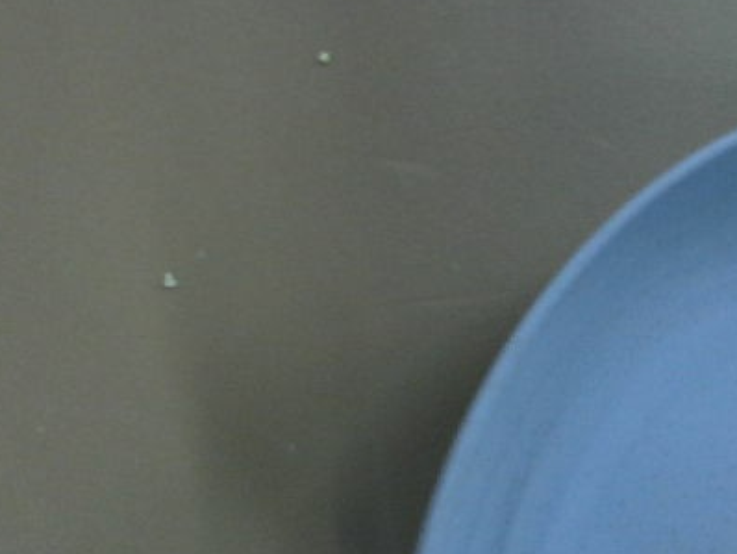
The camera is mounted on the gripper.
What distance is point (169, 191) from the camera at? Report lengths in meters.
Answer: About 0.173 m.
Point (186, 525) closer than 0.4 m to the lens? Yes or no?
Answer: Yes.
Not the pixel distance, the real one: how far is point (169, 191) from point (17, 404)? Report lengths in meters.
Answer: About 0.051 m.
